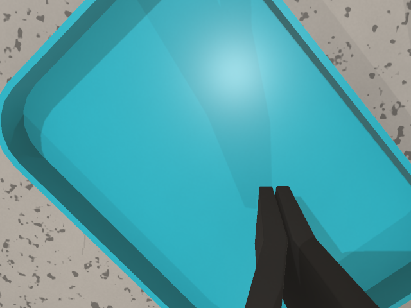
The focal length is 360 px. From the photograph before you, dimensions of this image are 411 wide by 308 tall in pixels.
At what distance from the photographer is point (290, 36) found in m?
0.107

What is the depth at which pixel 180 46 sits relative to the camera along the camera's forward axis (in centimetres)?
11.0

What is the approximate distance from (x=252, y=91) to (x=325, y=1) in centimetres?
3.4

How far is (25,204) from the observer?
0.435 ft

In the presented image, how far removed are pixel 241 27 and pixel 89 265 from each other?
102 millimetres

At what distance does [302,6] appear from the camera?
10.7 cm

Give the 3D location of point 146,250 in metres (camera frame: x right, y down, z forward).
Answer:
(-0.021, 0.035, 0.130)

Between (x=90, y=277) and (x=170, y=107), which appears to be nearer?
(x=170, y=107)

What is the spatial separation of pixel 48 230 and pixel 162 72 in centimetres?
7.3

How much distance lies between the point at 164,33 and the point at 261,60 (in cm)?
3.1

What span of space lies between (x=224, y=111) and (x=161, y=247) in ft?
0.177

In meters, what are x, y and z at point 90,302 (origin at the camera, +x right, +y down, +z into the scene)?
(-0.045, 0.058, 0.141)

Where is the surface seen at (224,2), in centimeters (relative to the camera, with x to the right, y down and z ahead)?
(0.6, -4.5, 10.6)

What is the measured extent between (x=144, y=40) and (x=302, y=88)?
5.1 cm

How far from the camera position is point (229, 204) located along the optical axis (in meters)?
0.123

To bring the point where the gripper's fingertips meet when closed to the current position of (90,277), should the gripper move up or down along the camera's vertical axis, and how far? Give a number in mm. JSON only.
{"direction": "down", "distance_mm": 27}

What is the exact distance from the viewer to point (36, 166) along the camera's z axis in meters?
0.118

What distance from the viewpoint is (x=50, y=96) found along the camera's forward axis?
118 mm

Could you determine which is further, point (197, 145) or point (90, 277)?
point (90, 277)

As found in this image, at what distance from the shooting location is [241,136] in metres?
0.116

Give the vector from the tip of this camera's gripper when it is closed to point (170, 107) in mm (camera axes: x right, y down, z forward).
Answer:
(-32, -35, 3)

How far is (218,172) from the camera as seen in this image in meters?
0.120

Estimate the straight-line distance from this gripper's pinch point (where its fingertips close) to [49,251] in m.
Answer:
0.085
